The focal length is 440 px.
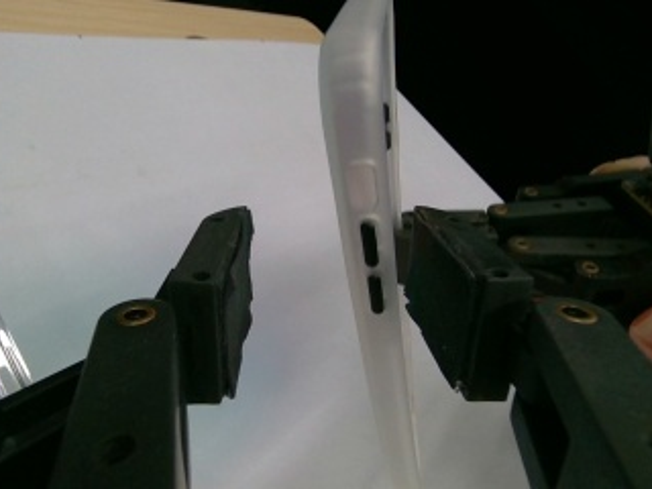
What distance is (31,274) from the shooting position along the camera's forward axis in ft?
0.701

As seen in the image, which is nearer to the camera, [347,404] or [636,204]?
[636,204]

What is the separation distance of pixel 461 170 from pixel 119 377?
55.4cm

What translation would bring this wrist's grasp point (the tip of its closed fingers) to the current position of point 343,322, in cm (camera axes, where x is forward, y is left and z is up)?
(19.2, -0.8, -4.7)

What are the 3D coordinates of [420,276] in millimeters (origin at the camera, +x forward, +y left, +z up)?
(105, -22, -7)

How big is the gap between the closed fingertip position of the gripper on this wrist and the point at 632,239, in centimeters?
12.4

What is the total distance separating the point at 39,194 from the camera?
24.1 cm

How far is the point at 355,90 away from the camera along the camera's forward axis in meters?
0.075

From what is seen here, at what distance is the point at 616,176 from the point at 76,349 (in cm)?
25.3

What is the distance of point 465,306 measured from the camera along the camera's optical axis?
0.083m

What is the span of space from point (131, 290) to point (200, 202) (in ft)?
0.284

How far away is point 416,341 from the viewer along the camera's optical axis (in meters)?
0.337

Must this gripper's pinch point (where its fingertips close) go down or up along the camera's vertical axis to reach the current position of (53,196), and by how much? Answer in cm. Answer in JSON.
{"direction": "up", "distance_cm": 3.5}

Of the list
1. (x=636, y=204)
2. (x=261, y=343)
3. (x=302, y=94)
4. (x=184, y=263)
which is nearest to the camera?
(x=184, y=263)

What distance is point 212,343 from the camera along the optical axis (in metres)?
0.078

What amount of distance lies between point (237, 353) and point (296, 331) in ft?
0.644

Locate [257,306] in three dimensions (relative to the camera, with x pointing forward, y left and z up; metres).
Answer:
(0.277, 0.043, -0.039)

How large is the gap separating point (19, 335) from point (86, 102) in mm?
178

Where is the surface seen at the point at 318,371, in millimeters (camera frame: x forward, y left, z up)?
(272, 5, -78)

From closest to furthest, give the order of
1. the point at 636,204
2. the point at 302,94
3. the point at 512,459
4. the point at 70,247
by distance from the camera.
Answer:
the point at 636,204 < the point at 70,247 < the point at 512,459 < the point at 302,94

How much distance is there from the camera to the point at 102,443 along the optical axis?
0.049 m

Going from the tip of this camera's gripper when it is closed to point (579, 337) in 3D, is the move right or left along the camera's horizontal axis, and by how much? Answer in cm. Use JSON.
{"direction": "right", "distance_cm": 3.5}

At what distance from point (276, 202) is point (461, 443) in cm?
21.4

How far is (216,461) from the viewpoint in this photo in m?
0.210

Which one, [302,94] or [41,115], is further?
[302,94]

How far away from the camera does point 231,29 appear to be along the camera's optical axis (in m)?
0.510
